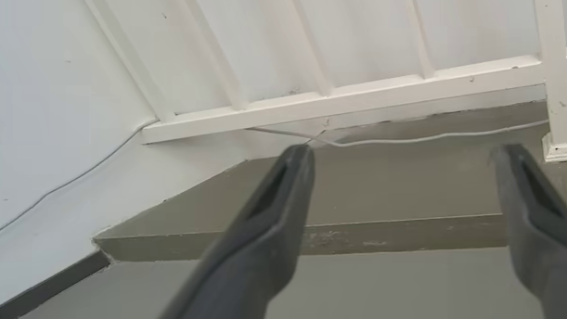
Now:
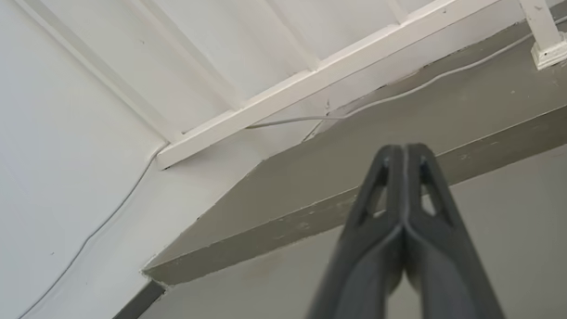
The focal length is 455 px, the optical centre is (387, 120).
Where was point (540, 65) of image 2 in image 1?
[548, 158]
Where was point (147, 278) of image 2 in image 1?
[95, 247]
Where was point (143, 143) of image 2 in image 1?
[132, 112]
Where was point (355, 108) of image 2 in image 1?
[353, 138]
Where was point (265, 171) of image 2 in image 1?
[246, 173]
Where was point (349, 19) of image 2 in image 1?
[373, 50]
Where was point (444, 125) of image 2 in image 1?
[438, 189]
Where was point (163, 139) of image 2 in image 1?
[154, 115]
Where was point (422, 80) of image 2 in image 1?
[427, 131]
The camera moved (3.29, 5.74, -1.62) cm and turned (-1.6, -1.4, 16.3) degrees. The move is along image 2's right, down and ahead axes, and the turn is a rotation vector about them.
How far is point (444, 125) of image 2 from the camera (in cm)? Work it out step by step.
Match in image 1: (438, 189)
Lens distortion: small
With the camera's turn undone = (438, 189) rotated by (1.6, 1.4, -16.3) degrees = (465, 158)
Disparity in y = 158 - 125 = 33 px
Pixels from centre = 158 - 120 = 38 px
Depth = (focal length · move down - pixels from centre · move ahead) / disparity = (455 · 5.74 - 38 · (-1.62)) / 33 = (2611.7 - (-61.56)) / 33 = 2673.26 / 33 = 81.0 cm
